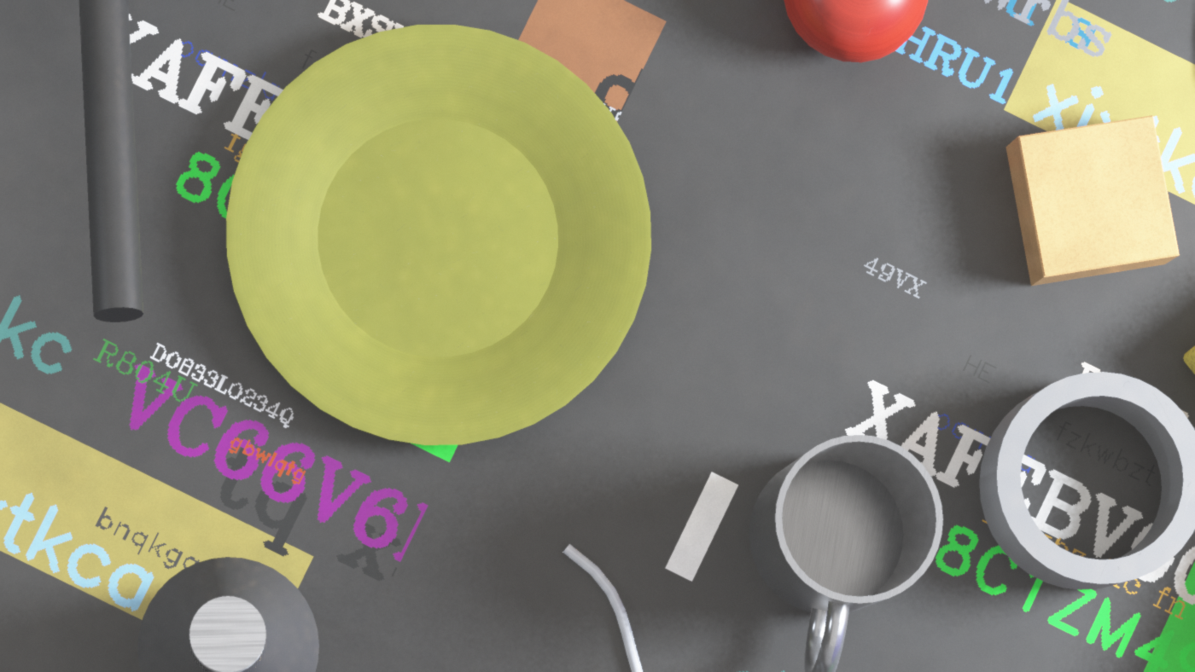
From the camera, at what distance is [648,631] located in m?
2.042

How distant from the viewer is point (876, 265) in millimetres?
2071

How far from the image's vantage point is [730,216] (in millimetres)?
2068

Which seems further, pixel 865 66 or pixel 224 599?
pixel 865 66

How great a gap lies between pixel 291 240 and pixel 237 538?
141 mm

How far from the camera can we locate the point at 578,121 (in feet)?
6.735

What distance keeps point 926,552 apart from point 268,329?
1.057 feet

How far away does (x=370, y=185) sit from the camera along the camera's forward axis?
205.2 centimetres

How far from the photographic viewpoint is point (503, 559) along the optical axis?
6.695ft

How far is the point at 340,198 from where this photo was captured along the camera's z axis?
6.725 feet

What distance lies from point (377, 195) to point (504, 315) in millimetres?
82

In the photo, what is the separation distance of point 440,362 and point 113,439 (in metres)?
0.156

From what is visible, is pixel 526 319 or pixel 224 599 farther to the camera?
pixel 526 319

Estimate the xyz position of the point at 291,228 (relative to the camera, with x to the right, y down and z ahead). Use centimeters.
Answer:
(-14.3, -5.0, 204.1)

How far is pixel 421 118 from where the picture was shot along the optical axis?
6.749ft

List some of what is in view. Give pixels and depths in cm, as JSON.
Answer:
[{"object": "plate", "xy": [439, 234], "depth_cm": 205.2}, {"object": "bottle", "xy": [228, 622], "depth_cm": 172.7}]

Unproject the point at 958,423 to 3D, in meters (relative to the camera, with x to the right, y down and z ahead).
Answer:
(0.170, 0.041, 2.066)
